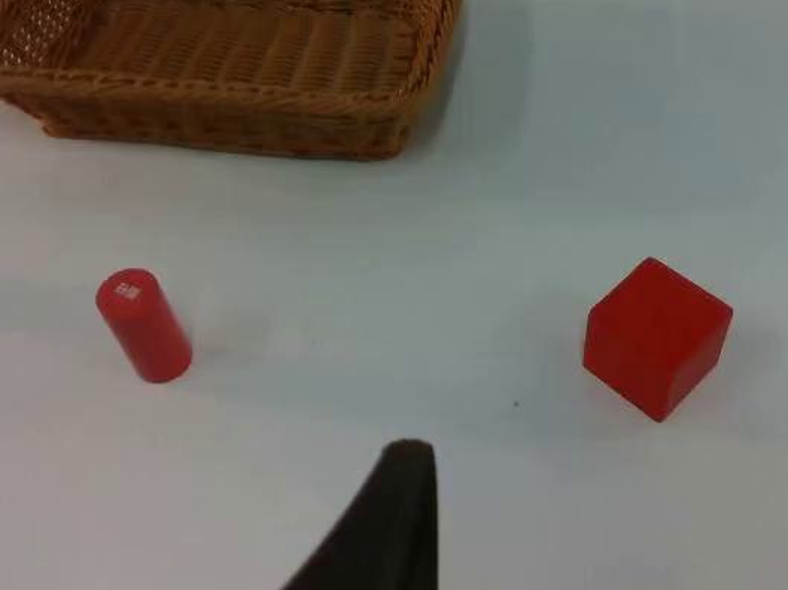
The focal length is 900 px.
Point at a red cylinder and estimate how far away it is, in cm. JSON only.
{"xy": [143, 324], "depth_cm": 43.3}
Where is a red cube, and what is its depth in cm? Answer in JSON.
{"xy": [656, 338], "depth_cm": 41.6}
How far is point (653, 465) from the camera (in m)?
0.430
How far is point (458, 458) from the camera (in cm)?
43.6
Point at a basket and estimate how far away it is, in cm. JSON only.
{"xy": [231, 32], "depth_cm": 66.2}
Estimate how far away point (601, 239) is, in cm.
52.2
